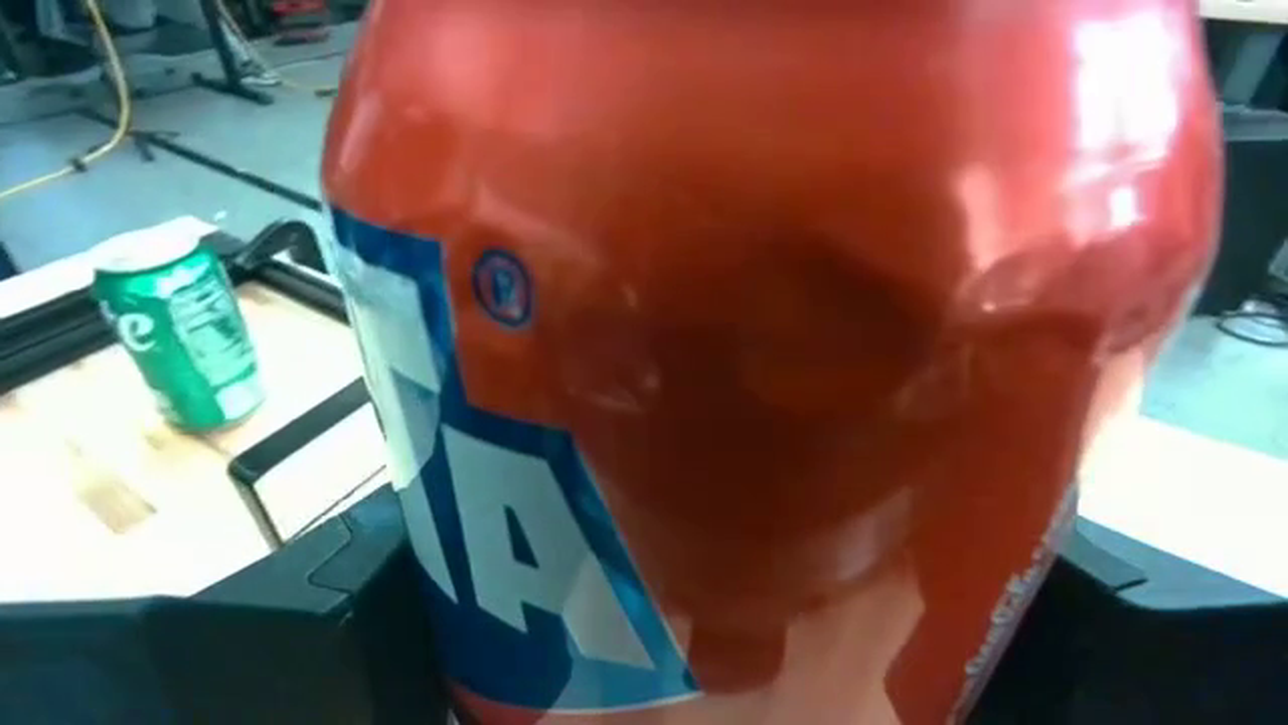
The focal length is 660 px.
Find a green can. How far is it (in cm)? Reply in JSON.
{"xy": [164, 291], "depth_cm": 37.6}
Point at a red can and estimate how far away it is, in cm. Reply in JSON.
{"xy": [771, 250], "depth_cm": 4.8}
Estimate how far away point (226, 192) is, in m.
2.902
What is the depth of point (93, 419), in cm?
46.1
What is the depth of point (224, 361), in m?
0.414
